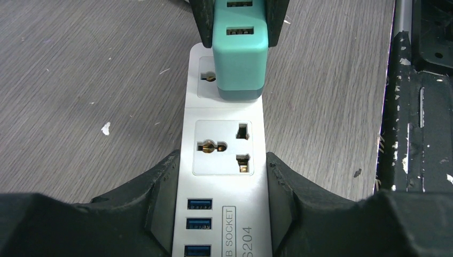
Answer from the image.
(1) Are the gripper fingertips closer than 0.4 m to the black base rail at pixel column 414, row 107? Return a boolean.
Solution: True
